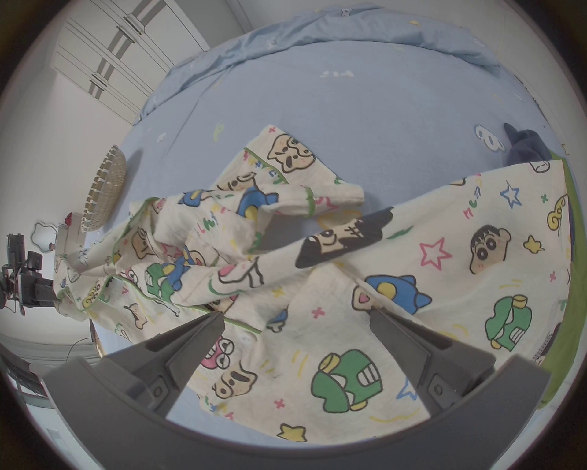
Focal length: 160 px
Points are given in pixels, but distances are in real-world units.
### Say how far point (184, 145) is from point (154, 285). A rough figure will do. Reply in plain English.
The distance is about 0.25 m.

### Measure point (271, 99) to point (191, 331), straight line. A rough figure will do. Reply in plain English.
Close to 0.27 m.

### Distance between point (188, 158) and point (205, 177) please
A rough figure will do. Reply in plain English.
Best guess: 0.08 m.

